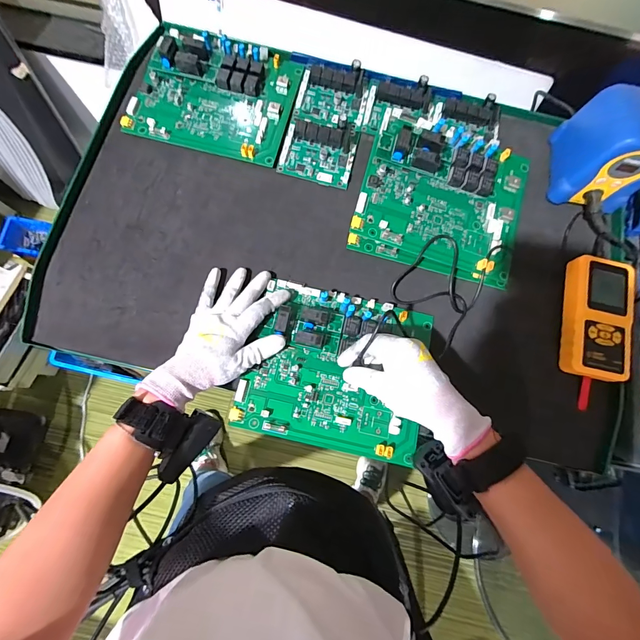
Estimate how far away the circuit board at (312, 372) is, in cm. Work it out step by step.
Edges: (237, 387), (420, 429)
Real size ≈ 20.7 cm
Size in the image = √((420 - 237)² + (429 - 387)²) = 188 px
Focal length ≈ 350 px
Distance from the camera = focal length · real size / size in the image = 350 · 20.7 / 188 = 38.5 cm
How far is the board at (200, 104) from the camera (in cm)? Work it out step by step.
Edges: (142, 77), (290, 114)
Real size ≈ 20.3 cm
Size in the image = √((290 - 142)² + (114 - 77)²) = 153 px
Distance from the camera = focal length · real size / size in the image = 350 · 20.3 / 153 = 46.4 cm
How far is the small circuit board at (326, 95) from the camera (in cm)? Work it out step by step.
Edges: (298, 90), (366, 103)
Real size ≈ 9.4 cm
Size in the image = √((366 - 298)² + (103 - 90)²) = 69 px
Distance from the camera = focal length · real size / size in the image = 350 · 9.4 / 69 = 47.7 cm
